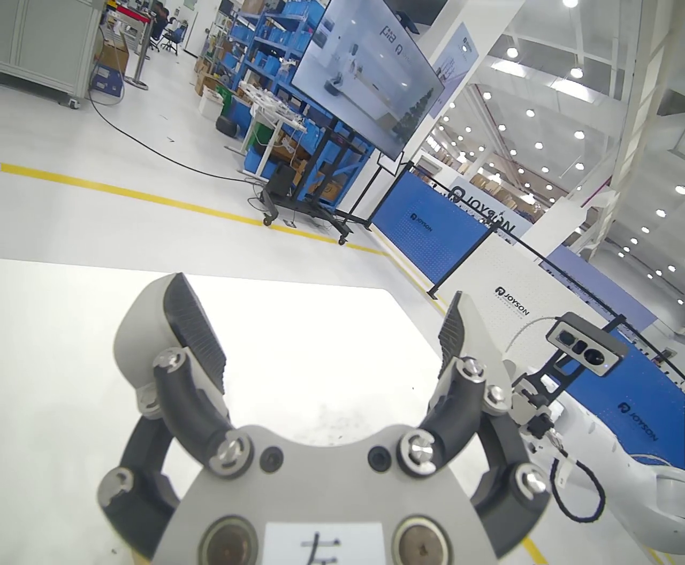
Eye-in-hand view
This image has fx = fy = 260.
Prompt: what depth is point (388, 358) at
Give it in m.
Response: approximately 0.601 metres

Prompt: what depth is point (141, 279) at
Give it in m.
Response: approximately 0.383 metres

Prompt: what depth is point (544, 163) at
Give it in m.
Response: approximately 5.016 metres

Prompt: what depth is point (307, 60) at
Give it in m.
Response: approximately 1.653 metres

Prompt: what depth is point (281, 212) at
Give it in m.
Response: approximately 2.624 metres

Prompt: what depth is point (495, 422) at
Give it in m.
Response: approximately 0.077 metres

